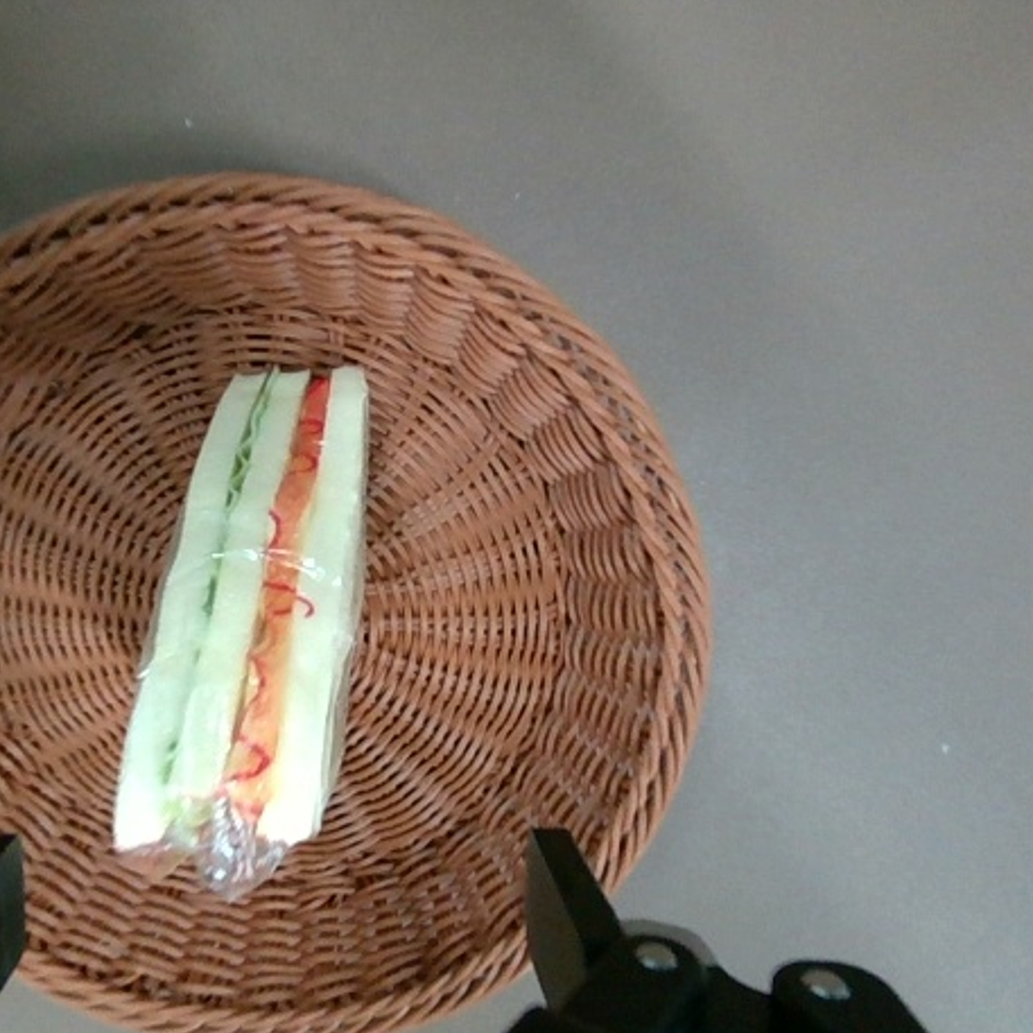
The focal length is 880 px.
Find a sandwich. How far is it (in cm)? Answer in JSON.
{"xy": [245, 629], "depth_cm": 22.9}
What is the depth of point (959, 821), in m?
0.35
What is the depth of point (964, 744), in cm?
34.4
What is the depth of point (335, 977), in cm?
31.2
